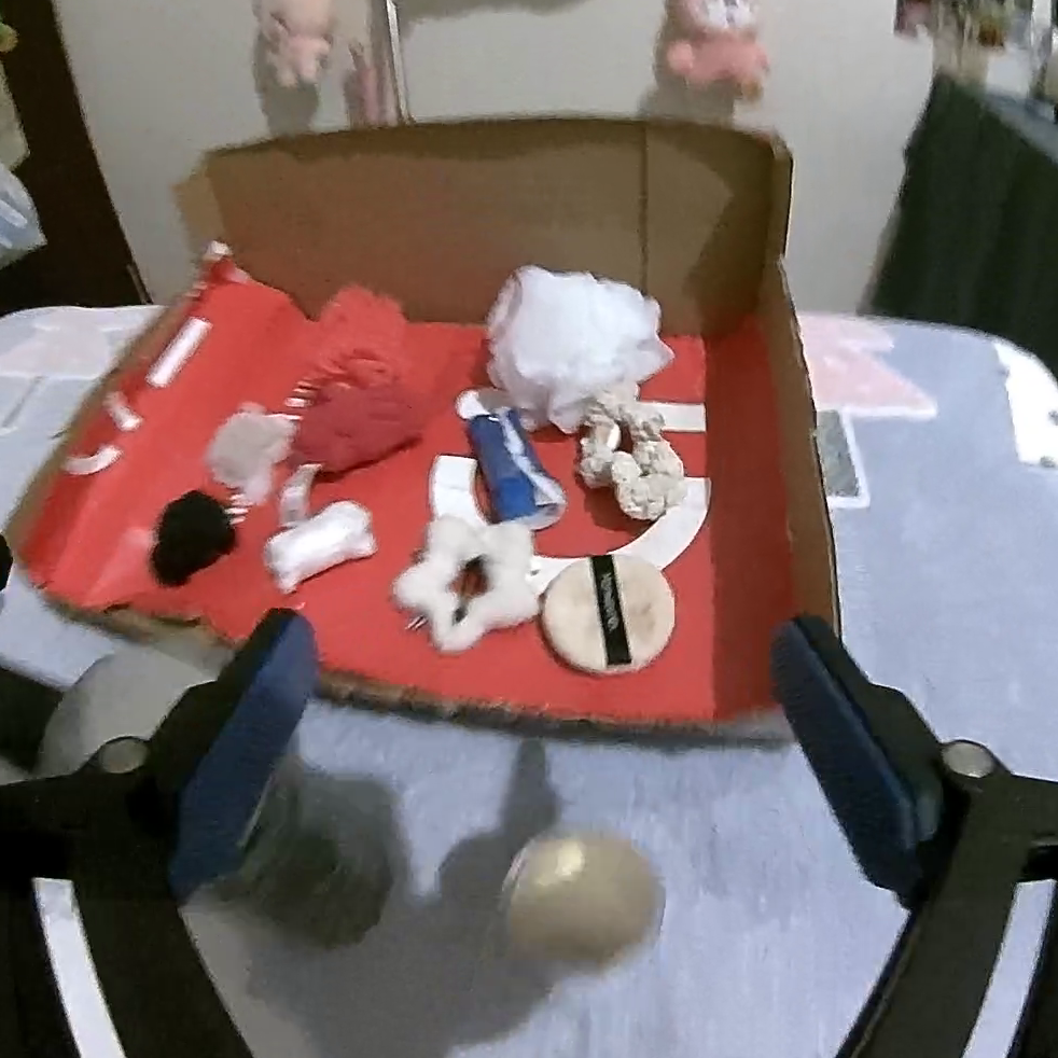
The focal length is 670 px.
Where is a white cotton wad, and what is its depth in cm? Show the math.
Location: (572, 338)
Edges: (496, 385), (633, 289)
Span in the image = √((633 - 496)² + (385 - 289)²) = 167 px
Physical span ≈ 8.6 cm
Distance = focal length × physical span / span in the image = 670 × 8.6 / 167 = 34.5 cm
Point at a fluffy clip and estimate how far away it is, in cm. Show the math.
Location: (458, 543)
Edges: (393, 585), (529, 585)
Span in the image = 529 - 393 = 136 px
Physical span ≈ 5.8 cm
Distance = focal length × physical span / span in the image = 670 × 5.8 / 136 = 28.6 cm
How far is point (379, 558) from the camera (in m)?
0.299
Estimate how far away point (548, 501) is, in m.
0.297
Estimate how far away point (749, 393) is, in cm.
34.7
